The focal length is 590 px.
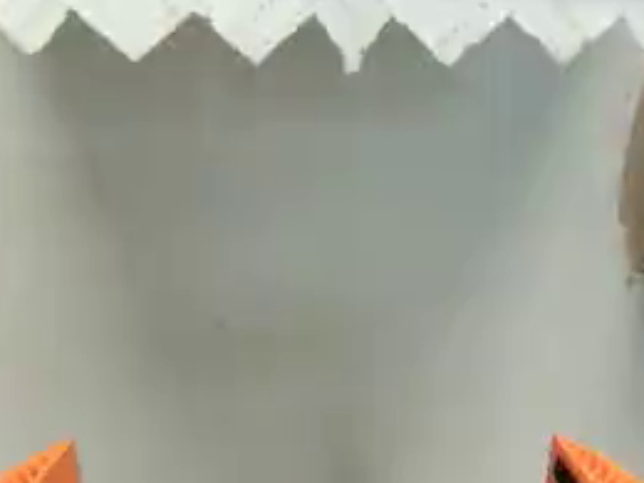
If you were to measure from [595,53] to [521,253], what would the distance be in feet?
0.356

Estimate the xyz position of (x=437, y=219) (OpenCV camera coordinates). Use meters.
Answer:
(0.064, -0.011, 0.338)

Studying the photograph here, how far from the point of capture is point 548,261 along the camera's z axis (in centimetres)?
34.8

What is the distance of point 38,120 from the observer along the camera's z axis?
1.029 feet

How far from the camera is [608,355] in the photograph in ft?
1.203

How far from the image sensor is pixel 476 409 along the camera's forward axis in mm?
373

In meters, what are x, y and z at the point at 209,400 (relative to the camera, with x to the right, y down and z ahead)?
(-0.071, 0.100, 0.363)

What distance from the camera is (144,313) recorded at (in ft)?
1.132

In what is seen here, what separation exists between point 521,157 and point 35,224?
268 mm

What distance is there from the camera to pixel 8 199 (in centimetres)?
32.4

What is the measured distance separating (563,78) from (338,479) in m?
0.275

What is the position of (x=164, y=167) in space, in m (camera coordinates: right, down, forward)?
(-0.084, -0.039, 0.323)

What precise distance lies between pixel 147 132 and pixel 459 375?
0.758 ft

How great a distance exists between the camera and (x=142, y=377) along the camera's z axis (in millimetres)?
357

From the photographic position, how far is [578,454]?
0.515ft

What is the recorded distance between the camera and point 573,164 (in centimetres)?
33.3
